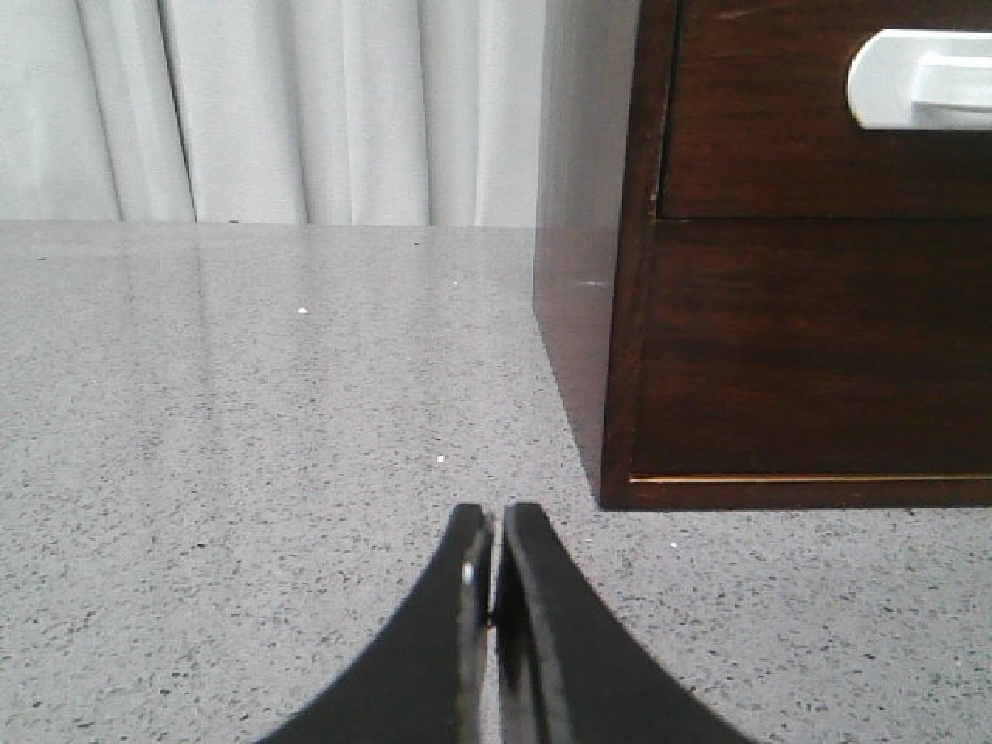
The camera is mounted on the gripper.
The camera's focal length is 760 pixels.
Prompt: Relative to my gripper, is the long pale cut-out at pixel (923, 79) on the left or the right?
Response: right

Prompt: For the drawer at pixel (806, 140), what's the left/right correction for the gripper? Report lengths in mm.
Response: right by 106 millimetres

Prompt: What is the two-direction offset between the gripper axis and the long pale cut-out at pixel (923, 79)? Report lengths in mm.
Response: right by 137 millimetres, up by 64 millimetres

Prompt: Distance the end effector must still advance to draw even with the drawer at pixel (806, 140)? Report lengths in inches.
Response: 6 inches

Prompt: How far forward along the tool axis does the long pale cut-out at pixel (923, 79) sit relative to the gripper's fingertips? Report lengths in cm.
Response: 16 centimetres

